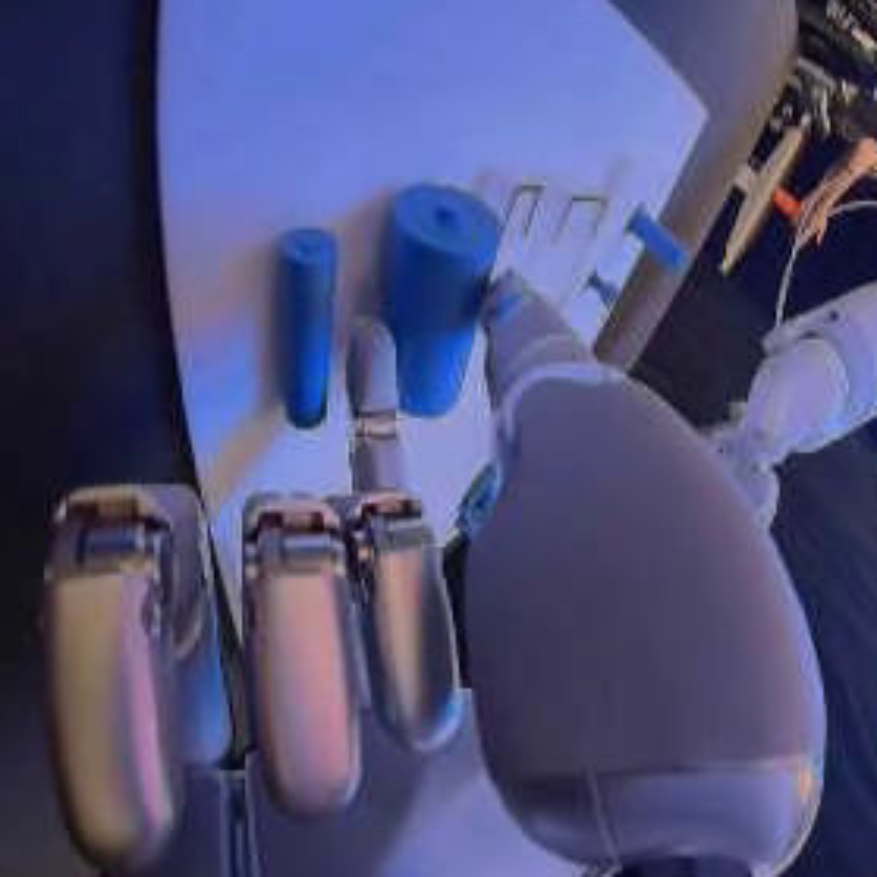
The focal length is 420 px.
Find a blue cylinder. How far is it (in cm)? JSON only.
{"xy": [306, 256], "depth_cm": 9.5}
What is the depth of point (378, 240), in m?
0.13
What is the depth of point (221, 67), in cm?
6.4
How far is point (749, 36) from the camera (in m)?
0.25
